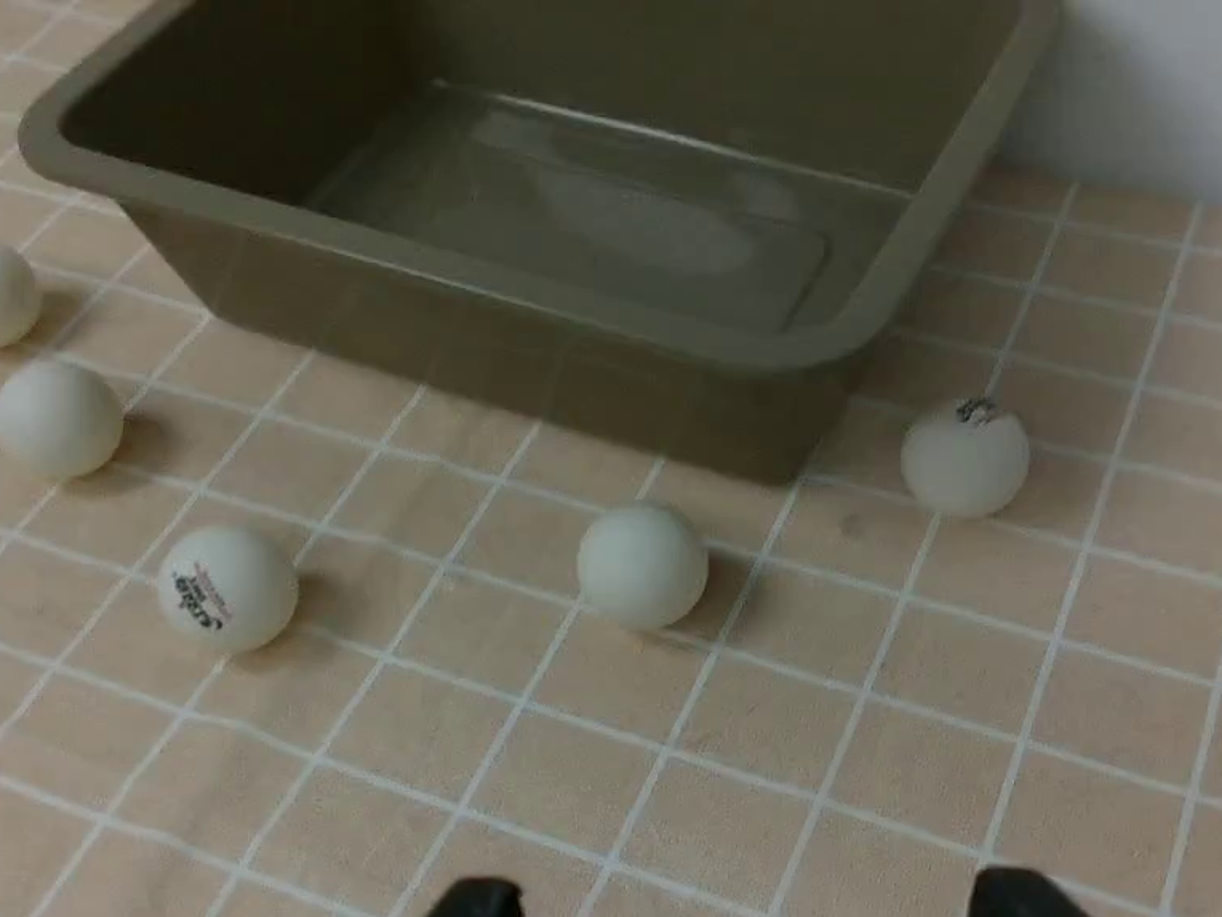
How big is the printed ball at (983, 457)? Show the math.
Physical size: about 3.9 cm
Edges: (901, 457), (1029, 457)
Apparent size = 1029 - 901 = 128 px
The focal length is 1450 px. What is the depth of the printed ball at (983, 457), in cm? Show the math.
Distance from the camera = focal length * physical size / apparent size = 1450 * 3.9 / 128 = 44.2 cm
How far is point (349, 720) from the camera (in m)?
0.439
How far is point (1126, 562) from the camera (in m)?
0.461
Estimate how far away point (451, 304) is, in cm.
45.5
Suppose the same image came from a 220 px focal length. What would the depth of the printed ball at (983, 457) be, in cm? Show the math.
Distance from the camera = focal length * physical size / apparent size = 220 * 3.9 / 128 = 6.7 cm
